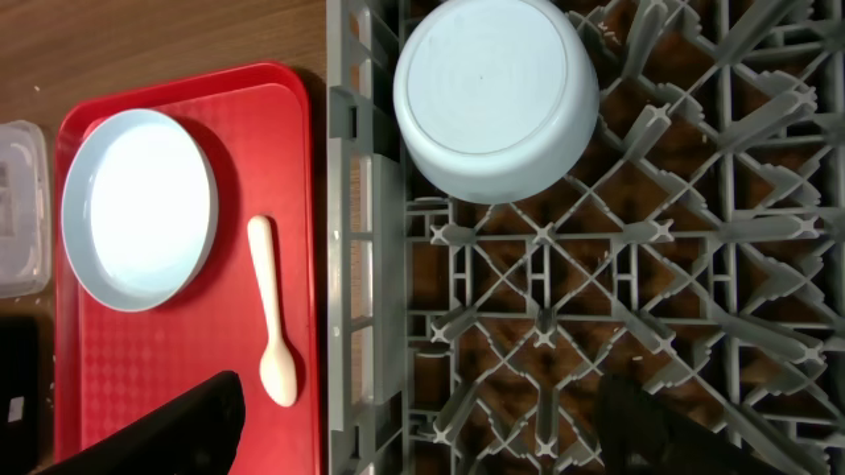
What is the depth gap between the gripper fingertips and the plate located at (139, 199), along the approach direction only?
12.2 inches
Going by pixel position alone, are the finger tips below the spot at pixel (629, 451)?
No
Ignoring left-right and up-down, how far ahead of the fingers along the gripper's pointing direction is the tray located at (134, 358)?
9.7 inches
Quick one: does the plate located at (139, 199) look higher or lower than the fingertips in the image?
Higher
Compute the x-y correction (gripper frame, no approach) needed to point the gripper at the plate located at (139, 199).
Left by 10.6 inches; down by 2.6 inches
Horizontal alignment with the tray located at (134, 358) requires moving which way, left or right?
Left
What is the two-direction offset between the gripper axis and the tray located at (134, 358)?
Left by 10.8 inches; down by 8.0 inches
